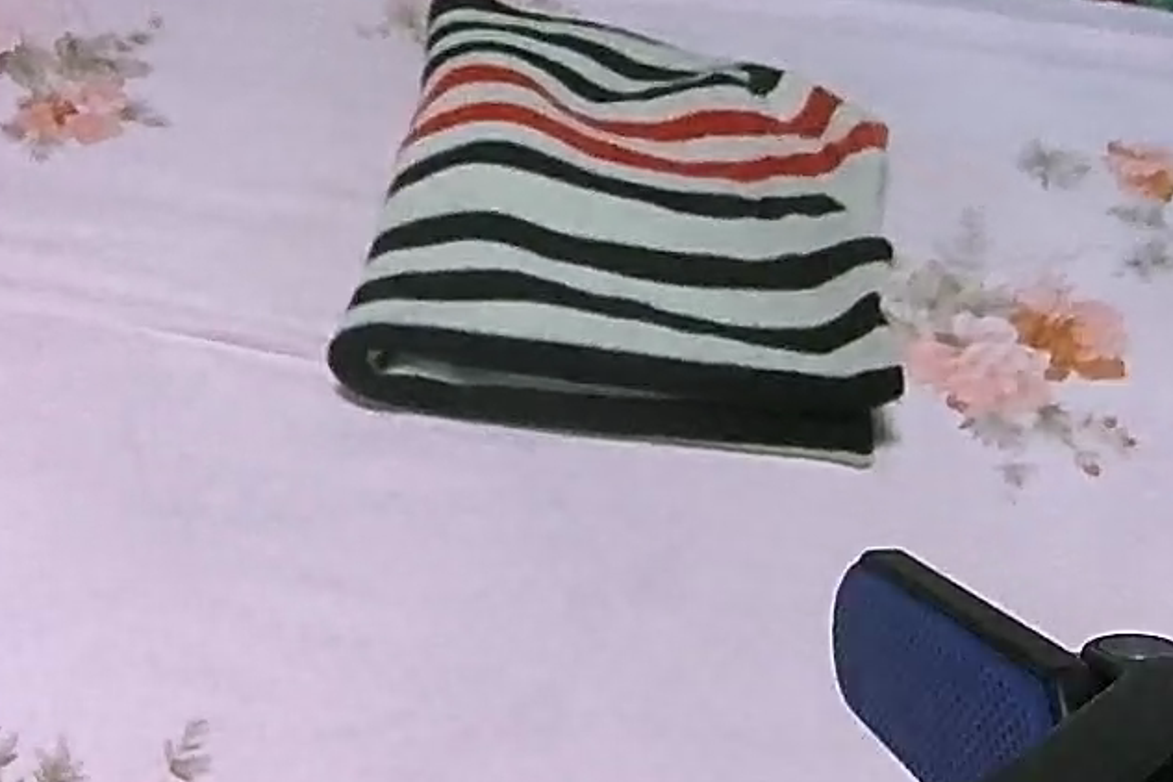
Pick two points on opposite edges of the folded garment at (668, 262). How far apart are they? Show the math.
True size ≈ 23.1 cm
Edges: (388, 188), (889, 322)
Apparent size = √((889 - 388)² + (322 - 188)²) = 519 px
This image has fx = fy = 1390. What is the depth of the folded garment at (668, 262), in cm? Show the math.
Distance from the camera = focal length × true size / apparent size = 1390 × 23.1 / 519 = 61.9 cm
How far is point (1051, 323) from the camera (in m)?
0.612
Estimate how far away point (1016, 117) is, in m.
0.770
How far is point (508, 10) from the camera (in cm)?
78.8
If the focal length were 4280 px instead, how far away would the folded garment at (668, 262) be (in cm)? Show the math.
Distance from the camera = focal length × true size / apparent size = 4280 × 23.1 / 519 = 190.5 cm
